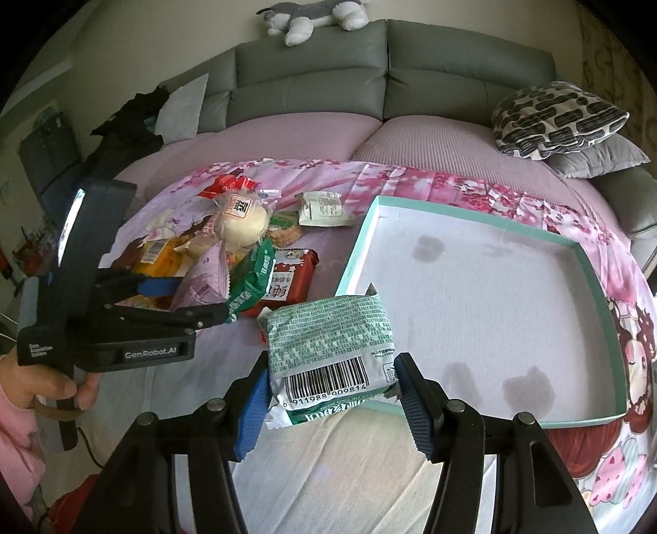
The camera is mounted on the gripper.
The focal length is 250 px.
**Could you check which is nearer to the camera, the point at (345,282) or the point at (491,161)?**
the point at (345,282)

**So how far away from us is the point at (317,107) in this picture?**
0.843 m

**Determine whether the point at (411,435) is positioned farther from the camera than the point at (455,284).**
nope

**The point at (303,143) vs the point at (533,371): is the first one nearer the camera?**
nope

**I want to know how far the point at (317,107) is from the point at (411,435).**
1.107 m

